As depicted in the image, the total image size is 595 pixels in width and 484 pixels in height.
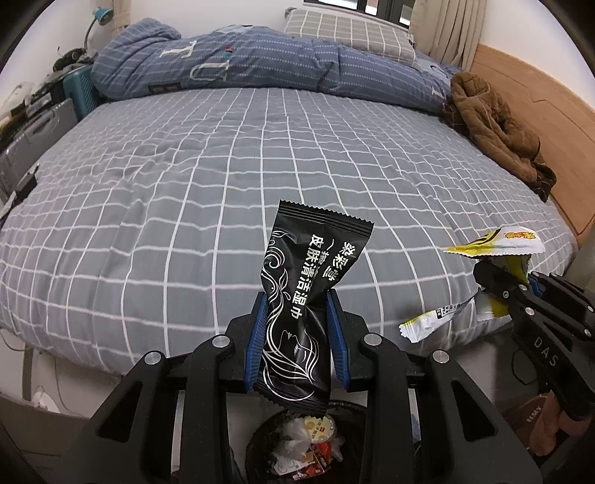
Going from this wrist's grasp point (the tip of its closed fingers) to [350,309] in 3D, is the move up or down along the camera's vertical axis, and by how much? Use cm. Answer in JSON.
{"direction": "down", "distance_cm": 2.1}

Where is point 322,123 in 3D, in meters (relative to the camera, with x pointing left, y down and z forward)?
(-0.063, -0.279, 0.473)

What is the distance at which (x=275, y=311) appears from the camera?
0.371 ft

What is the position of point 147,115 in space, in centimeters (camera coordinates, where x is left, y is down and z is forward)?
(43.3, -37.9, 48.9)

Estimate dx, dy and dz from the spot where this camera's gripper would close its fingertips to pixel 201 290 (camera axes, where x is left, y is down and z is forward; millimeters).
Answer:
(80, 5, 53)

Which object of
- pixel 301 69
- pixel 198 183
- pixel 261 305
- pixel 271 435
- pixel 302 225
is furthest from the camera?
pixel 301 69

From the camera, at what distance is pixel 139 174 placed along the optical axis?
274mm

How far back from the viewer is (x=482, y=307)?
120 mm

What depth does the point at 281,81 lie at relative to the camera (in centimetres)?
66.9

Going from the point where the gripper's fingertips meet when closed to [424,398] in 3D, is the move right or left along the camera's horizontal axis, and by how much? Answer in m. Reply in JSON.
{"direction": "right", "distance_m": 0.042}

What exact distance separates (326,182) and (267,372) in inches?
10.27

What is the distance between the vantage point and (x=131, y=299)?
0.550 ft

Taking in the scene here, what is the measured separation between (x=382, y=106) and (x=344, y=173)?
2.084 feet

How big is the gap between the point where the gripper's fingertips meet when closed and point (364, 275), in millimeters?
98

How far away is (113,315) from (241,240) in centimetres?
15.2

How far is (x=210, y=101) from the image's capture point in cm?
56.0

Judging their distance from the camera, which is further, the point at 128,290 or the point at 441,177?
the point at 441,177

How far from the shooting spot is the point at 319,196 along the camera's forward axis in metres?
0.28

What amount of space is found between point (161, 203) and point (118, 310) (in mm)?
134

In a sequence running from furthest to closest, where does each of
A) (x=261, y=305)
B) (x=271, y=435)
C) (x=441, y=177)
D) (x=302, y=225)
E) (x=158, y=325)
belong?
(x=441, y=177)
(x=271, y=435)
(x=158, y=325)
(x=302, y=225)
(x=261, y=305)

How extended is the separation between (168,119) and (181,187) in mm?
353

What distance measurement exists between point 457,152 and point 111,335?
0.83 meters

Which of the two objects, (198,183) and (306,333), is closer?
(306,333)

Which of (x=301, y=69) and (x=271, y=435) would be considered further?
(x=301, y=69)

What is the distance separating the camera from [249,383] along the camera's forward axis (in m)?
0.06

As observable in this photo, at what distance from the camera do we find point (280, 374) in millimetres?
99

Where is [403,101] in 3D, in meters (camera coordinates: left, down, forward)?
(-0.458, -0.604, 0.750)
